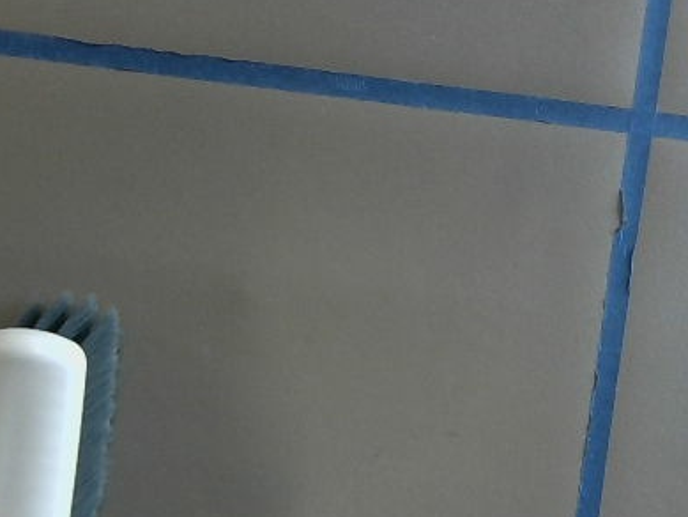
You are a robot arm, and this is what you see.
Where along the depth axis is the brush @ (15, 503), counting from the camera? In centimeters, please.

Roughly 28.2 centimeters.

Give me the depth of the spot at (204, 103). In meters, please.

Roughly 0.334 meters.

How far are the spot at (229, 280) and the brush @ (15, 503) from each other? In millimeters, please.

Roughly 113 millimeters.

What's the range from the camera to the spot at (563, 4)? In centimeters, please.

Roughly 33.2 centimeters.

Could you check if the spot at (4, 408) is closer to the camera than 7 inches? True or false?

False.

